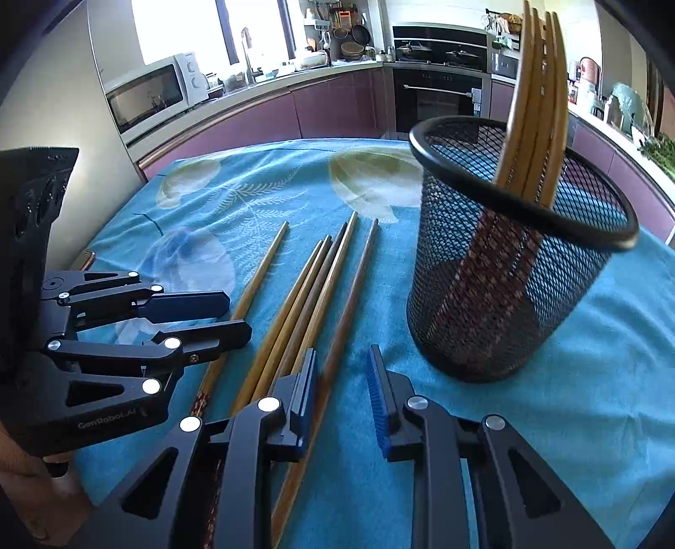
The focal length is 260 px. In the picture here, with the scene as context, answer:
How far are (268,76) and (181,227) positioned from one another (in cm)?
157.9

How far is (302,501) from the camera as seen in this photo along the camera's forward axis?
0.283 ft

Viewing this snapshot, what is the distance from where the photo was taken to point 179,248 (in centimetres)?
21.3

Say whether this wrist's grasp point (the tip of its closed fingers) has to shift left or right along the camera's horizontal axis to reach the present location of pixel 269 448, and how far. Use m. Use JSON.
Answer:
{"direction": "left", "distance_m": 0.021}

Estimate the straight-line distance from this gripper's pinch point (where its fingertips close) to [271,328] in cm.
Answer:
4.5

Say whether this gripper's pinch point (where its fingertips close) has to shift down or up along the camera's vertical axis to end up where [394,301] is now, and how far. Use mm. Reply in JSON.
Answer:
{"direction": "up", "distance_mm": 31}

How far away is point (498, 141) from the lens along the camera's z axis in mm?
87

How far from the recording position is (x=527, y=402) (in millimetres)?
96

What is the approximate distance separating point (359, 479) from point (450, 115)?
240.1 cm

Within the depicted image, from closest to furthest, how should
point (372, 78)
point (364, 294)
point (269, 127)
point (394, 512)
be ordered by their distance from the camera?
1. point (394, 512)
2. point (364, 294)
3. point (269, 127)
4. point (372, 78)

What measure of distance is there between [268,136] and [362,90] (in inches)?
43.91

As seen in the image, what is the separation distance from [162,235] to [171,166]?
0.250 m

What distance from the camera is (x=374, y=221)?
0.190 m

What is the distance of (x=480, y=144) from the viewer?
9.2 centimetres

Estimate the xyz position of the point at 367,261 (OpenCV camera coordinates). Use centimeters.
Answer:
(1.9, -2.0, 16.7)

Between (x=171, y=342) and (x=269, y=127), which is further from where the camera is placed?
(x=269, y=127)

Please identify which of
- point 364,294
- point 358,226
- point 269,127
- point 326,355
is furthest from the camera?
point 269,127

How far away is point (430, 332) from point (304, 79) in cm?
124.5

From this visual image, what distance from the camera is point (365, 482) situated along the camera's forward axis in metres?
0.089

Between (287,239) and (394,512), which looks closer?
(394,512)

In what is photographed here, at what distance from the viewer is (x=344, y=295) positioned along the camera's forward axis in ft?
0.505

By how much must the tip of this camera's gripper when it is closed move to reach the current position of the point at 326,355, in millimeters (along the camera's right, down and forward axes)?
(-7, -4, 2)

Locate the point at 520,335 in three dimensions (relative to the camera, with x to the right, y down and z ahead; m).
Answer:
(0.068, 0.016, 0.079)

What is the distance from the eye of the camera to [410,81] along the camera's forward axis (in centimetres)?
155.1

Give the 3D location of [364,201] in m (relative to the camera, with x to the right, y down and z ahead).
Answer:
(0.022, -0.078, 0.213)

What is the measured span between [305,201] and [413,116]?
225.1cm

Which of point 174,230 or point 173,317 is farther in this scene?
point 174,230
